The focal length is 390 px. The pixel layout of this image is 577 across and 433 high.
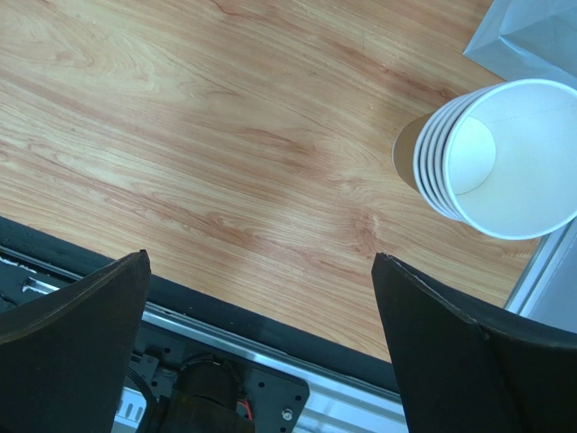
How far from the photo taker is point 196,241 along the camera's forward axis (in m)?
0.367

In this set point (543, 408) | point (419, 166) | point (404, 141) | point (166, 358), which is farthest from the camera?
point (166, 358)

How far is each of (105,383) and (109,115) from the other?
0.964 ft

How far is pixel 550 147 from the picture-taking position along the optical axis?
0.839 feet

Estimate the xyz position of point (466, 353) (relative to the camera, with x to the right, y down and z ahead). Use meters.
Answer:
(0.037, 0.028, 0.083)

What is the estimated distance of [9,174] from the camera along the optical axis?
13.52 inches

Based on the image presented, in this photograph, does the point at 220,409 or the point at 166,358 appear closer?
the point at 220,409

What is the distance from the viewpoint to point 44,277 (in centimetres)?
36.3

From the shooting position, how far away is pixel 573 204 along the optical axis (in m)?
0.234

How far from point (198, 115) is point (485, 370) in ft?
1.040

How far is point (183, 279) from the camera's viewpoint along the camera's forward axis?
374 mm

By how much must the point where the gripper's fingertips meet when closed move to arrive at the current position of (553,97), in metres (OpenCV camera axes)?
(0.161, -0.084, 0.079)

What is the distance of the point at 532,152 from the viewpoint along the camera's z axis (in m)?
0.273

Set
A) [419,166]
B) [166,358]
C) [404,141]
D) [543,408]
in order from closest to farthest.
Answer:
[543,408] < [419,166] < [404,141] < [166,358]

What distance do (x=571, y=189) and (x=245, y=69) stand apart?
10.02 inches

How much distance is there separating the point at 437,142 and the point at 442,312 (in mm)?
164

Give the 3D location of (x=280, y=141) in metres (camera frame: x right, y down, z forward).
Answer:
(-0.008, -0.069, 0.353)

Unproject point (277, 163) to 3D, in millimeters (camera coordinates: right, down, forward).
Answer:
(-11, -49, 357)

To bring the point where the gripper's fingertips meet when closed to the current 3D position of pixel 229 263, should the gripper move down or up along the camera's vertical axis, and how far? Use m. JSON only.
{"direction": "down", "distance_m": 0.029}

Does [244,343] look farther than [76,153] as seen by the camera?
Yes

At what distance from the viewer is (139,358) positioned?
1.250 feet

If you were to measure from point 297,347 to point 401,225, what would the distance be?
0.163 meters

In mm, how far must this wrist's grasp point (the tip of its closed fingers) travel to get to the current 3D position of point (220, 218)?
222

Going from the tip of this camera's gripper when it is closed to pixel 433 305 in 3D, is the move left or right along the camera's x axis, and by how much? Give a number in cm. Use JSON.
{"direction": "right", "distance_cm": 4.7}

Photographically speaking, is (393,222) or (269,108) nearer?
(269,108)

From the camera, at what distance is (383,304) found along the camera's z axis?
0.452 ft

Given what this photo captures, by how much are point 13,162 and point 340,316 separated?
34.6cm
